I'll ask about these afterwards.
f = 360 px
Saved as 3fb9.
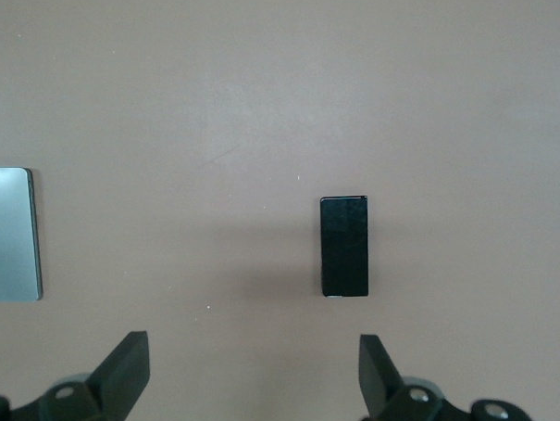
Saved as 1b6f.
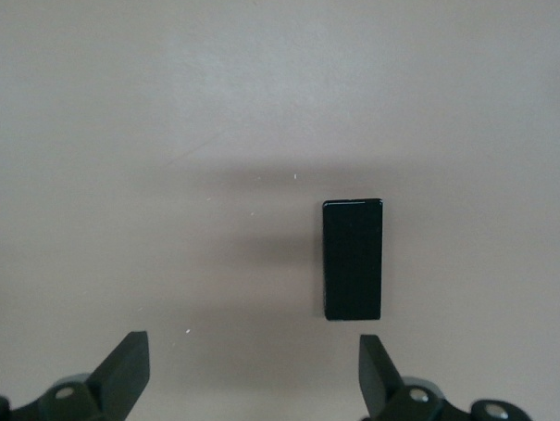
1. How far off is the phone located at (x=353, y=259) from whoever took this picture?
I'd say 17.5 inches.
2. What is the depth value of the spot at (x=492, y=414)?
I'd say 3.7 inches.
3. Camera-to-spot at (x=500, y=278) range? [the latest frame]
Its depth is about 18.0 inches.
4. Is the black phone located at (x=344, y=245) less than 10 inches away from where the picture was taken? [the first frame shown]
no
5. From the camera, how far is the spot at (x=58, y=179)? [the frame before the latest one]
Somewhere near 21.7 inches.
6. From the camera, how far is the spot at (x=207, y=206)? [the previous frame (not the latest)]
Estimated at 21.8 inches.
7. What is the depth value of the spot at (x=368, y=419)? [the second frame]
Around 3.5 inches.
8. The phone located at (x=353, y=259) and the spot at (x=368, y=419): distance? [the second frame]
Close to 14.3 inches.
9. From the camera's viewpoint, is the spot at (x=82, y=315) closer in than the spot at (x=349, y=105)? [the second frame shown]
no
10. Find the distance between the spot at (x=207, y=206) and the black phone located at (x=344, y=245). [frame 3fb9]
Straight line: 8.7 inches.
